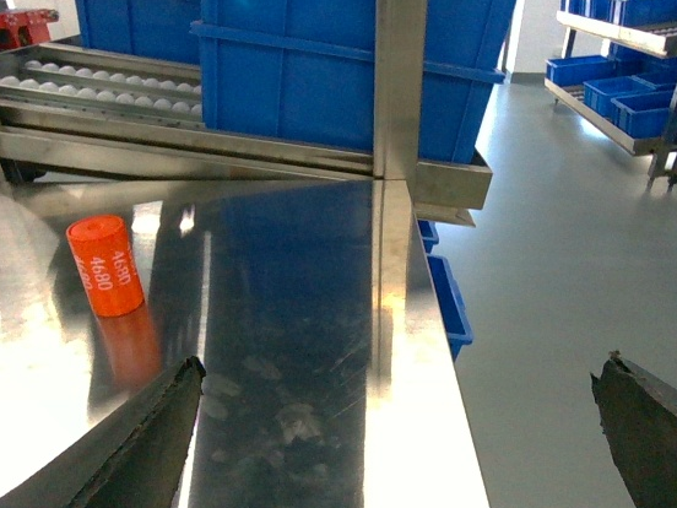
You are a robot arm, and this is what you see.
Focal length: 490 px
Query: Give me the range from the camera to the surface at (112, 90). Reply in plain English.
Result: From the viewpoint of this photo, the surface at (112, 90) is 40.6 in away.
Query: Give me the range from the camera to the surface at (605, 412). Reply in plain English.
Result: From the viewpoint of this photo, the surface at (605, 412) is 3.6 in away.
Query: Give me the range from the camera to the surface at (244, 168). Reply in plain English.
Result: From the viewpoint of this photo, the surface at (244, 168) is 30.1 in away.
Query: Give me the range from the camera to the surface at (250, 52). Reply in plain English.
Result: From the viewpoint of this photo, the surface at (250, 52) is 29.7 in away.
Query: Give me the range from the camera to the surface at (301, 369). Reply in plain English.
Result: From the viewpoint of this photo, the surface at (301, 369) is 15.5 in away.
